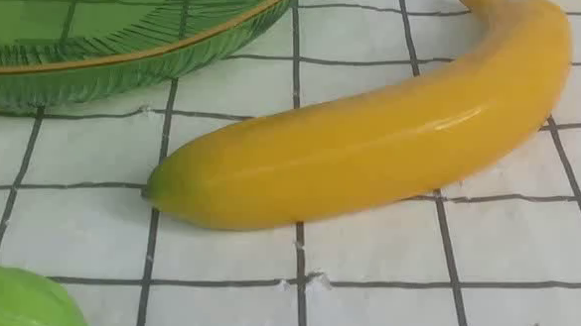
Seen from the camera, which is farther off, the banana located at (367,143) or the spot at (276,36)?
The spot at (276,36).
How far does the spot at (209,279) lie from the point of view of this shot, in centimeters?
28.4 cm.
the spot at (577,240) further from lens than the spot at (279,29)
True or false?
False.
